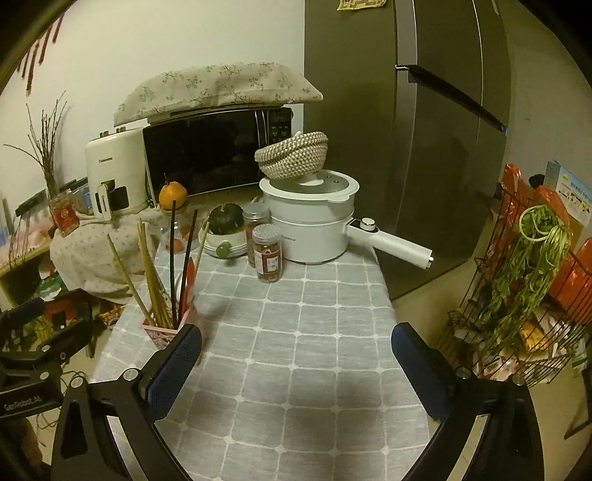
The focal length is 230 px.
Along the camera's viewing axis, the spot at [321, 400] is 11 in out.
From where the picture was taken, the holder located at [163, 333] is about 11 in away.
Along the optical axis, the white pot located at [315, 225] is offset behind the wooden chopsticks located at [148, 270] by 7 in.
The z-distance from the camera to the spot at [197, 382] is 12 in.
From the camera's viewpoint, the farther of the spot at [379, 201] and the spot at [399, 144] is the spot at [379, 201].
The spot at [337, 393] has a depth from the camera of 12 in.
In terms of distance to the camera, between the spot at [292, 159] and the spot at [383, 375] the larger belongs to the spot at [292, 159].
